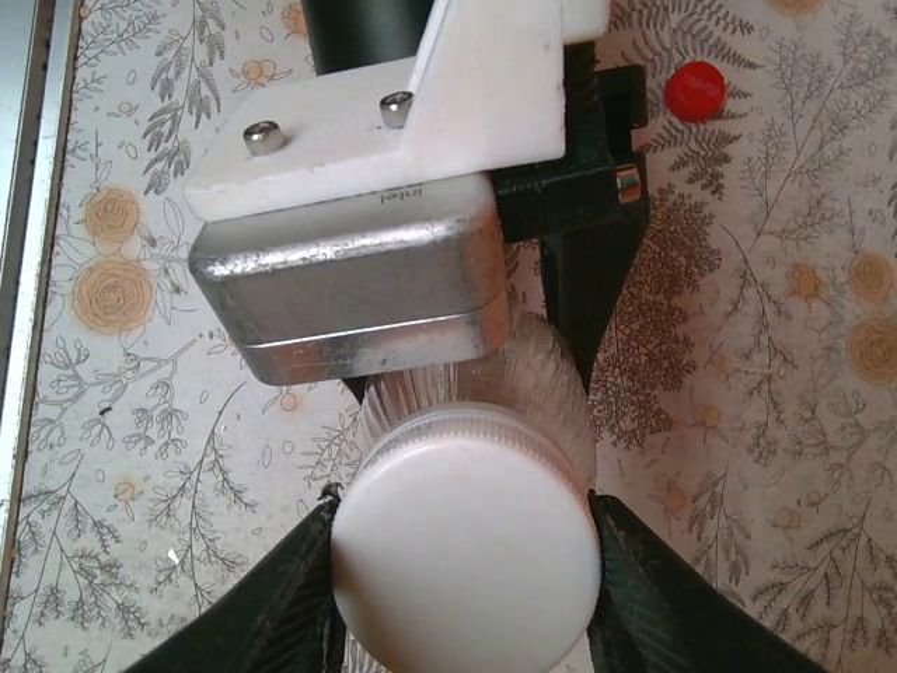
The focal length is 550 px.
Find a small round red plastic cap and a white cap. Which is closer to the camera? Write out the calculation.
Small round red plastic cap: at (695, 87), depth ≈ 28.8 cm
White cap: at (466, 553), depth ≈ 7.5 cm
Comparison: 7.5 < 28.8
Closer: white cap
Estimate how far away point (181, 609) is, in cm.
26.0
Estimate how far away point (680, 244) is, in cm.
29.3
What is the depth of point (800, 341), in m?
0.294
